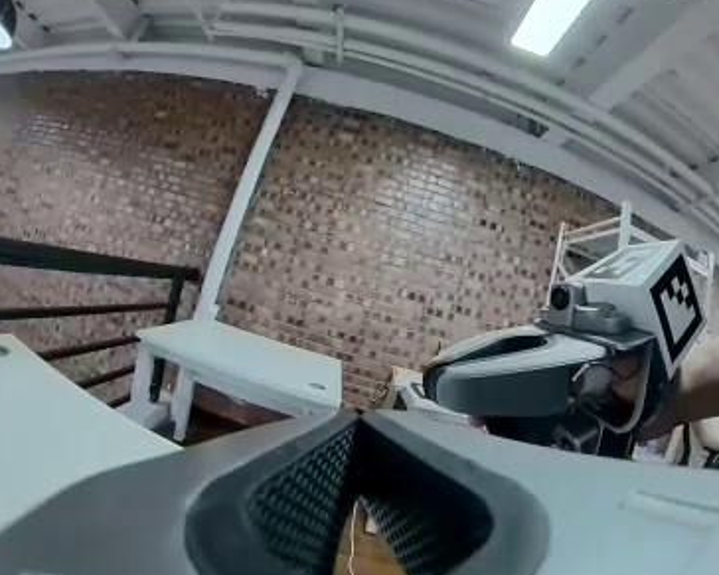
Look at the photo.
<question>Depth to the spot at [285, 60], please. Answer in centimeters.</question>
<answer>174.5 cm</answer>
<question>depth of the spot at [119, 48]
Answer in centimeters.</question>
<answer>173.2 cm</answer>
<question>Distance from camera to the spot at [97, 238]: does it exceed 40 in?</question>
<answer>yes</answer>
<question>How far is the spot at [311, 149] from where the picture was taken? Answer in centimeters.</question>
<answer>192.7 cm</answer>
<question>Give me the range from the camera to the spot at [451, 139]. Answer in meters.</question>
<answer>1.933 m</answer>
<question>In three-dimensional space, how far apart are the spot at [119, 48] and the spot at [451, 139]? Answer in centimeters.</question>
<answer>300.6 cm</answer>
